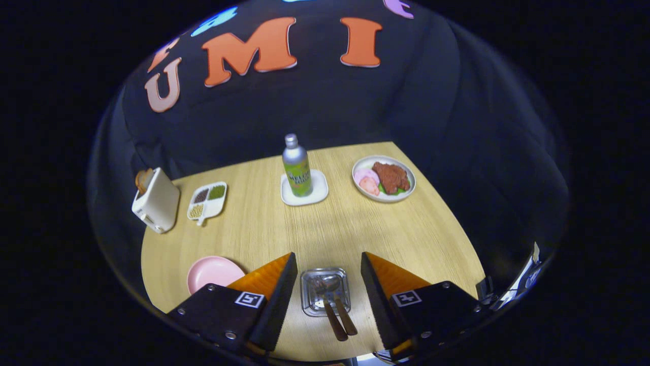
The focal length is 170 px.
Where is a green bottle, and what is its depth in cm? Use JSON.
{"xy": [294, 155], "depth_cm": 36.2}
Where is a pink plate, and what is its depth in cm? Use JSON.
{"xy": [213, 270], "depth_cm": 28.5}
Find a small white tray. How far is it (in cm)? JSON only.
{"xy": [213, 205], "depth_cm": 43.5}
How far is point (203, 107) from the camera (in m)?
0.391
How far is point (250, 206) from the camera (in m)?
0.449
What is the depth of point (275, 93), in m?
0.440
